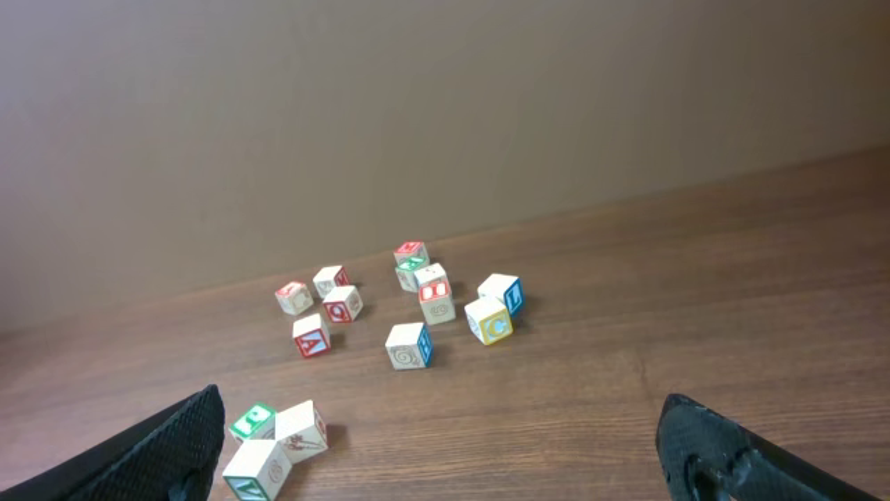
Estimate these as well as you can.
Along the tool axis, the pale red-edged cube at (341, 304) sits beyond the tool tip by 35.8 centimeters.
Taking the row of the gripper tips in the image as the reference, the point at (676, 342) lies above it.
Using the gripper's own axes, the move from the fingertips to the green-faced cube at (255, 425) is 14.6 centimeters left, 19.8 centimeters down and 18.8 centimeters forward.
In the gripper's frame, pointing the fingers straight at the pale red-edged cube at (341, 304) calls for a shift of 11.3 centimeters left and 19.2 centimeters down.
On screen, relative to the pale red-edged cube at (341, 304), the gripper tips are lower.
